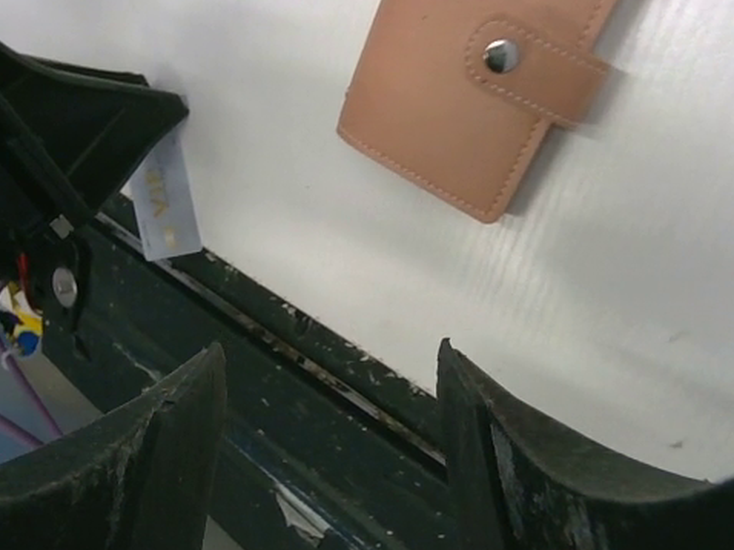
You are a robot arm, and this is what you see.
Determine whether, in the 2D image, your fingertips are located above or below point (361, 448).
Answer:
Above.
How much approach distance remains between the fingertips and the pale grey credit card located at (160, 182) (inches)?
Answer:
7.0 inches.
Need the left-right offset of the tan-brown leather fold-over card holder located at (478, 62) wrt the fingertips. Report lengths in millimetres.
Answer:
Right 44 millimetres.
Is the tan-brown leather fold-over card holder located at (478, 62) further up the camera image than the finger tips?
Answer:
Yes.
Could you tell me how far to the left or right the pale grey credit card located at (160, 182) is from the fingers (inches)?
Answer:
Left 3.9 inches.
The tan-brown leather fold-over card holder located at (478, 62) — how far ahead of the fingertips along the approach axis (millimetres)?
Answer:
87 millimetres.
